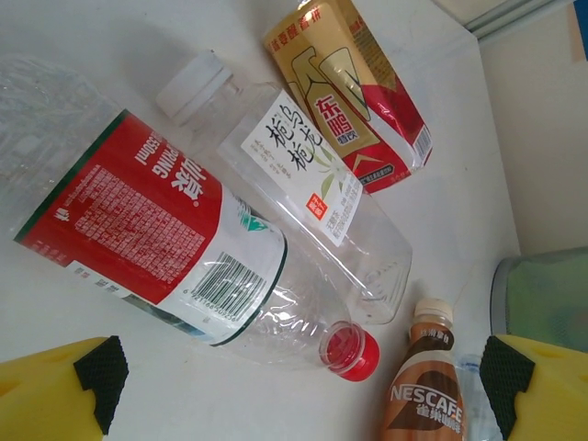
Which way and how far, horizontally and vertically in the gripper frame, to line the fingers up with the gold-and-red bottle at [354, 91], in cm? 3.7 centimetres to the right; 4.5 centimetres up
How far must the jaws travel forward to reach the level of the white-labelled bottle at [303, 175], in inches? 4.7 inches
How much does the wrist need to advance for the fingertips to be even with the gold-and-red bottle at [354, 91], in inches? 7.2 inches
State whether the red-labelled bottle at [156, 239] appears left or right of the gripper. left
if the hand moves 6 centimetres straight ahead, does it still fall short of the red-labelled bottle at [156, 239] no
